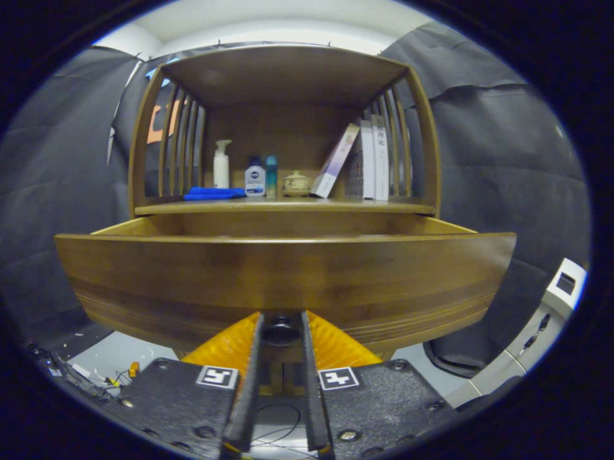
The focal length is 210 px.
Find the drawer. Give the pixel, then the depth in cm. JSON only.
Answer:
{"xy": [284, 281], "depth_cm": 14.1}

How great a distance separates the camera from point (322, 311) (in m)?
0.150

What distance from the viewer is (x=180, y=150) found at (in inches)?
16.72

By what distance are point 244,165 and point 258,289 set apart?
565 millimetres

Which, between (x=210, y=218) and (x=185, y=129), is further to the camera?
(x=185, y=129)

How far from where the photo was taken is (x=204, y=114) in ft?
1.687

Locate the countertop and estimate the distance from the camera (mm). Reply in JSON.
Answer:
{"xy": [284, 206], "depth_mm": 289}

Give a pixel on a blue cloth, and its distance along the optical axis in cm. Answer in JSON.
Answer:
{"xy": [213, 192], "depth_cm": 47.4}

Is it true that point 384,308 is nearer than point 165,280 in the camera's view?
No

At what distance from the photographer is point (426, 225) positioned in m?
0.303

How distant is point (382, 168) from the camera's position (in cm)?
47.3

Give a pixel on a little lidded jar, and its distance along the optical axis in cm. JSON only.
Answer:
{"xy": [295, 183], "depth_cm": 55.4}

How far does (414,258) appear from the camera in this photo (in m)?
0.149

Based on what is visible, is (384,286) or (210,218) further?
(210,218)

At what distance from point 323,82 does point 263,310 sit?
59.2 cm

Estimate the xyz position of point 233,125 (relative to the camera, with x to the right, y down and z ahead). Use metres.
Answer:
(-0.234, -0.399, 0.563)

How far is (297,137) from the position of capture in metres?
0.596

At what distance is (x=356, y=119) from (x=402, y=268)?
65.0 cm

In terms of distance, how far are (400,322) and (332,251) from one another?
4.48 inches

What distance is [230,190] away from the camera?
1.573ft

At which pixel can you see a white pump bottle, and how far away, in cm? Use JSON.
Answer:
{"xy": [220, 164], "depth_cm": 51.9}

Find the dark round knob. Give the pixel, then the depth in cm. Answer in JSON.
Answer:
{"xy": [281, 331], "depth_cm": 12.4}

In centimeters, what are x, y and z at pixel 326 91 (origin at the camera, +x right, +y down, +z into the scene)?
(6.9, -46.3, 46.4)
